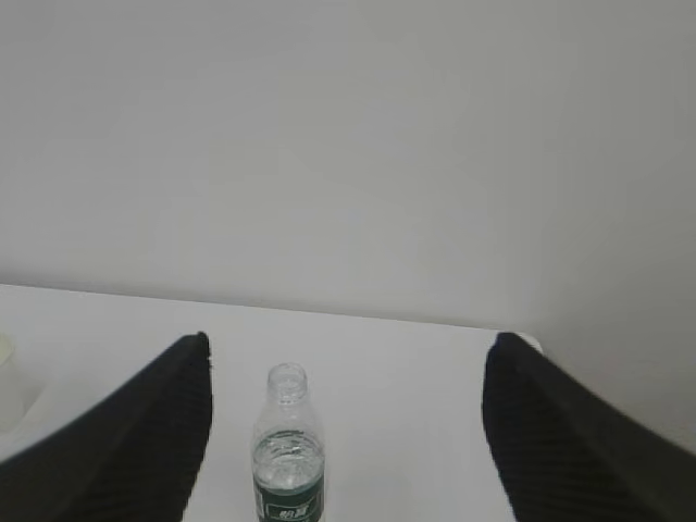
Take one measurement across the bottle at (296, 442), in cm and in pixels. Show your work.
Actual size ≈ 5.0 cm
Endpoints: (252, 442), (322, 442)
Size in pixels = 322 − 252 = 70 px
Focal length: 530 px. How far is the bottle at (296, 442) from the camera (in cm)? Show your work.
Depth = focal length × actual size ÷ size in pixels = 530 × 5.0 ÷ 70 = 37.9 cm
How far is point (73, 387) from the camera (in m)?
0.571
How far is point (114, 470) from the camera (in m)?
0.074
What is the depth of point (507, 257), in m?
0.652
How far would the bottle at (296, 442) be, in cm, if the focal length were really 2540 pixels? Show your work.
Depth = focal length × actual size ÷ size in pixels = 2540 × 5.0 ÷ 70 = 181.4 cm
